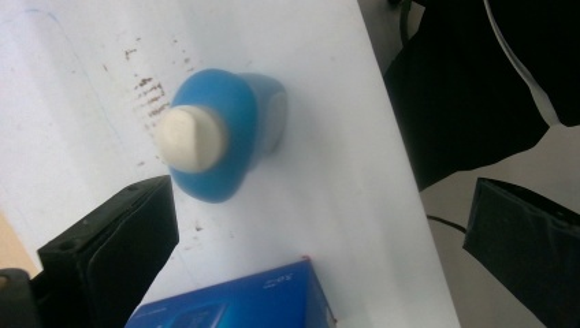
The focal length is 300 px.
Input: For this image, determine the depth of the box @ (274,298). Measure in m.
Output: The box @ (274,298) sits about 0.304 m away.
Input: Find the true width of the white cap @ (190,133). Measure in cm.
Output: roughly 3.1 cm
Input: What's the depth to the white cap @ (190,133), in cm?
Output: 13.1 cm or so.
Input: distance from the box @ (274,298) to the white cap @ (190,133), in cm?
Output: I get 23.2 cm.
